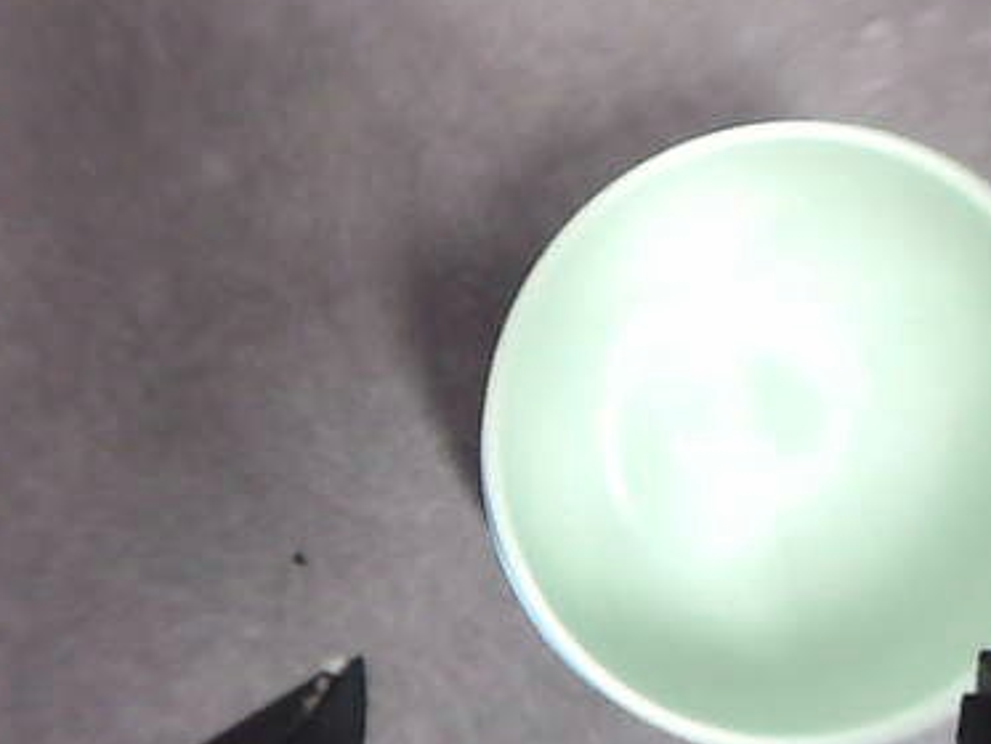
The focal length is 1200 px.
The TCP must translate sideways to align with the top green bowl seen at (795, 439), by 4 cm to the right.
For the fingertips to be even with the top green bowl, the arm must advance 21 cm.
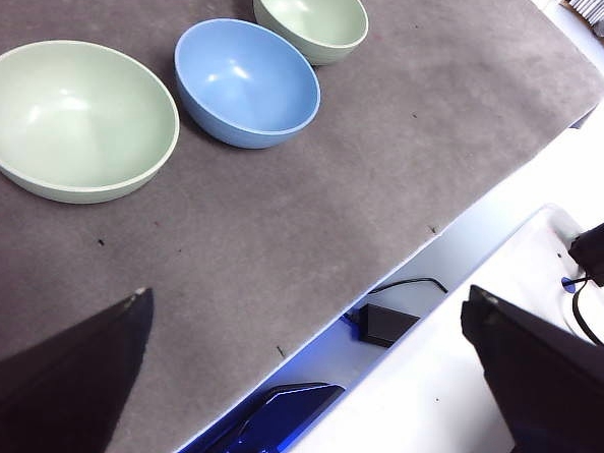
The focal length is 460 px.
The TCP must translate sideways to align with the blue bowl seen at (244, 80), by 7 cm to the left.
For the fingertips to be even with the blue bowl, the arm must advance 38 cm.
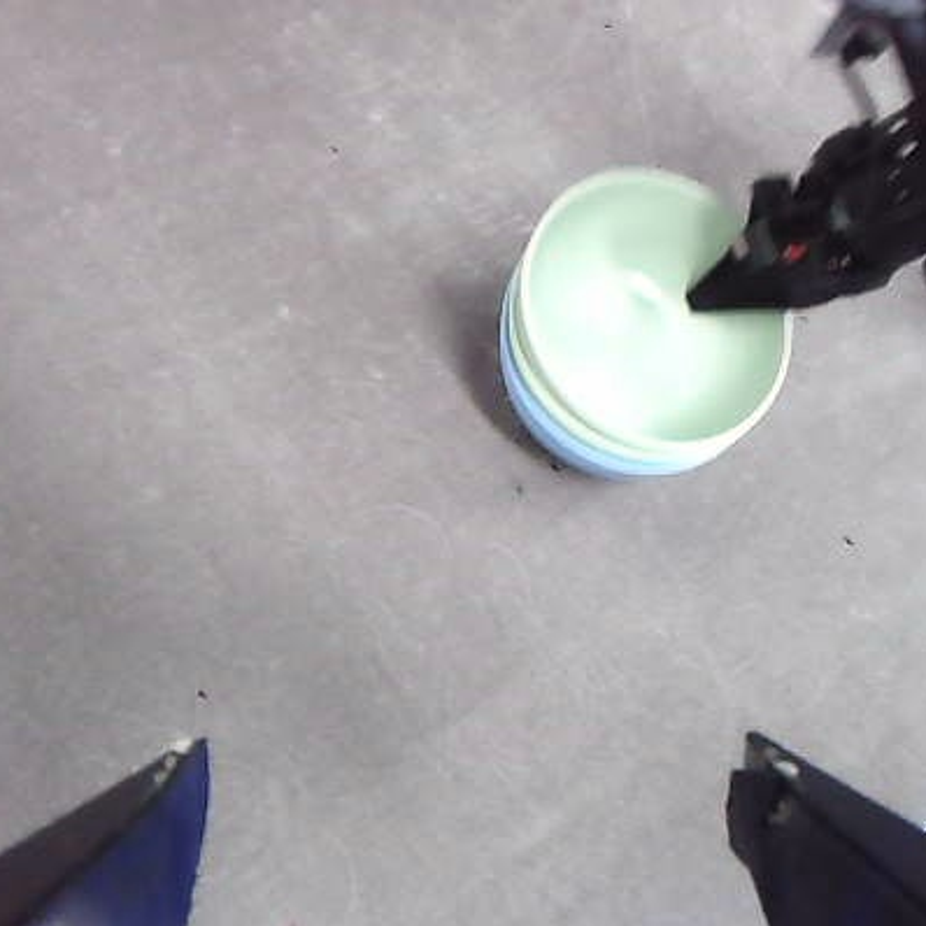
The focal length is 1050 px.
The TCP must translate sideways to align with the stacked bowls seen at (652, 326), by 9 cm to the right.
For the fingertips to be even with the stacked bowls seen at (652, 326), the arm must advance 44 cm.
